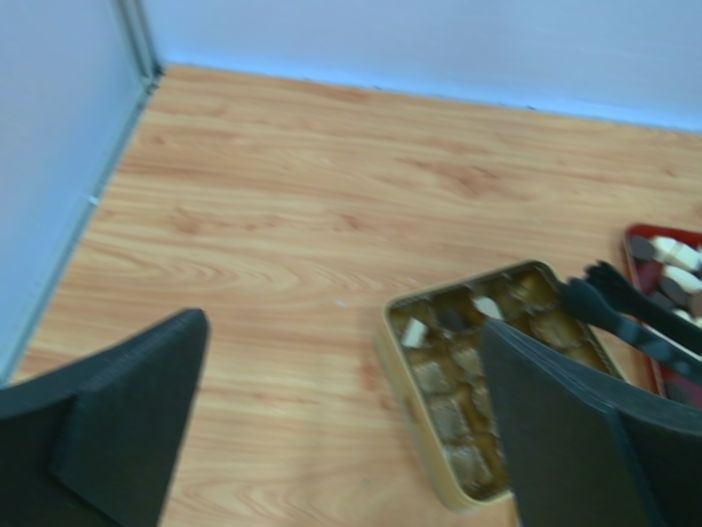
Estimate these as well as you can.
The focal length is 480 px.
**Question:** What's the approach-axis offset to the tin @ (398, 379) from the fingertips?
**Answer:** approx. 11.4 cm

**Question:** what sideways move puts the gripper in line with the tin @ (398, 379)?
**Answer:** right: 4.6 cm

